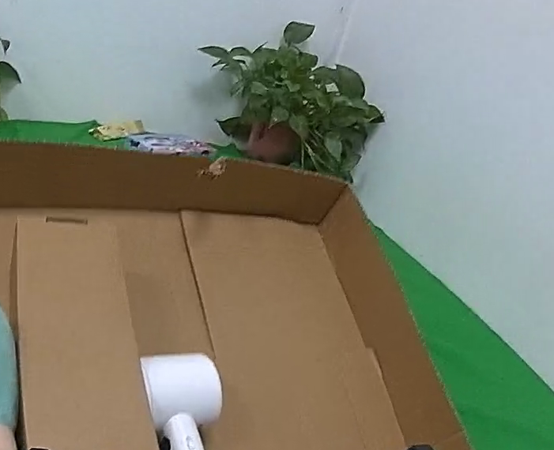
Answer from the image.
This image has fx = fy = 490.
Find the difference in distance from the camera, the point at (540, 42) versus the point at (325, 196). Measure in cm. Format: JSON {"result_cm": 23.8}
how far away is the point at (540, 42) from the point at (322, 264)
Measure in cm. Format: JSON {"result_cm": 64.3}
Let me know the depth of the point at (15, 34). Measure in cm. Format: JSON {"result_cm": 94.9}
